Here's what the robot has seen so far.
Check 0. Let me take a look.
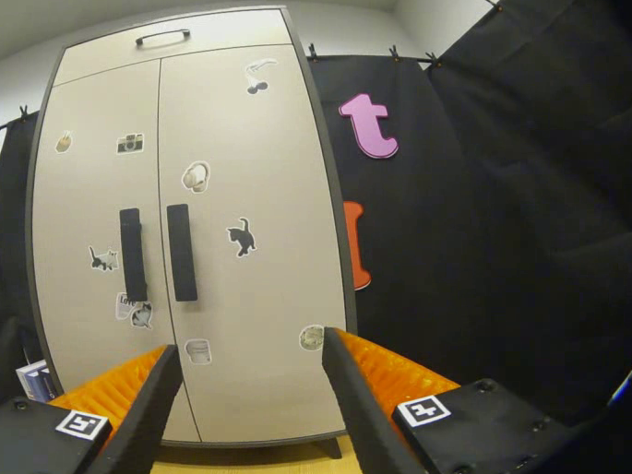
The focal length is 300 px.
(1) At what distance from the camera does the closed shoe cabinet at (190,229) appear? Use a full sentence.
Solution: Measured from the camera, the closed shoe cabinet at (190,229) is 396 mm away.
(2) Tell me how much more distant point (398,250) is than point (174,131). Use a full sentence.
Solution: Behind point (174,131), at a greater camera distance, sits point (398,250), by 491 mm.
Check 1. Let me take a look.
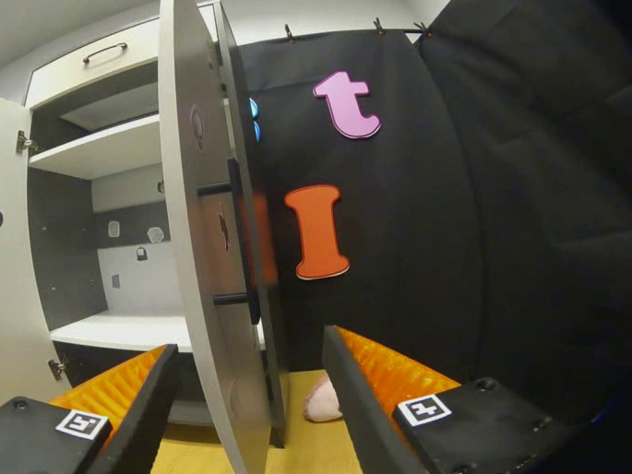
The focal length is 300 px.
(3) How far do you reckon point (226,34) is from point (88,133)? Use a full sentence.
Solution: The segment joining point (226,34) and point (88,133) has a length of 348 mm.
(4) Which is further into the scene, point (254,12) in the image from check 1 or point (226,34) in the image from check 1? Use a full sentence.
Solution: Between point (254,12) in the image from check 1 and point (226,34) in the image from check 1, the more distant from the lens is point (254,12) in the image from check 1.
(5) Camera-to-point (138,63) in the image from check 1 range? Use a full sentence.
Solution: Point (138,63) in the image from check 1 has a depth from the camera of 269 mm.
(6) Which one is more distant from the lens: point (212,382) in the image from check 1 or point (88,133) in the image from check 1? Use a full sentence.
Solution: From the camera's viewpoint, the farther of point (212,382) in the image from check 1 and point (88,133) in the image from check 1 is point (88,133) in the image from check 1.
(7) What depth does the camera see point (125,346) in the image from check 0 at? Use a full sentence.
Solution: Point (125,346) in the image from check 0 is at a depth of 363 mm.
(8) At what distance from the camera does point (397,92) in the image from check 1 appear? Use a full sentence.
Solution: The z-distance from the camera to point (397,92) in the image from check 1 is 536 mm.
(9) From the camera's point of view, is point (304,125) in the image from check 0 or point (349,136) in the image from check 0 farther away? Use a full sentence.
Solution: In terms of distance to the camera, between point (349,136) in the image from check 0 and point (304,125) in the image from check 0 the larger belongs to point (349,136) in the image from check 0.
